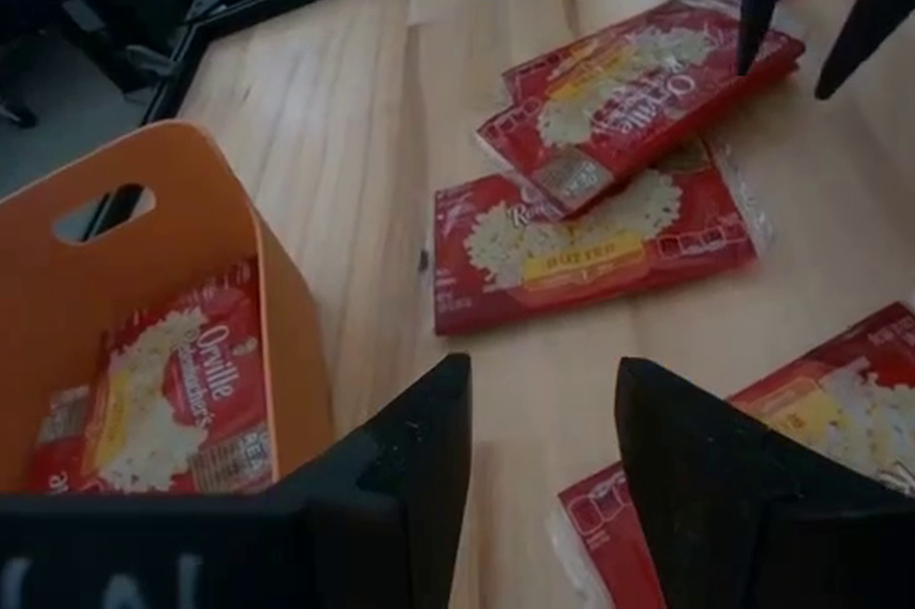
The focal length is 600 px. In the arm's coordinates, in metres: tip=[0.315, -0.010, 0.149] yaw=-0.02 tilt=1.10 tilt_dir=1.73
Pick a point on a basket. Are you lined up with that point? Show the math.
Basket: at (69, 330)
Where the gripper would land, going straight down: (662, 588)
Gap right in the image: about -0.307 m
Gap up in the image: about 0.148 m
Image right, in the arm's axes = (cos(yaw), sin(yaw)) = (cos(-0.02), sin(-0.02)) = (1.000, -0.020)
Image up, in the arm's axes = (-sin(yaw), cos(yaw)) = (0.020, 1.000)
Move = gap right * image right + gap up * image up = -0.307 * (1.000, -0.020) + 0.148 * (0.020, 1.000) = (-0.304, 0.154) m
Target = tip + move = (0.315, -0.010) + (-0.304, 0.154) = (0.011, 0.144) m
Distance to move = sqrt((-0.304)^2 + 0.154^2) = 0.341 m
Lined up (within 0.02 m)? 0.341 >= 0.02, so no
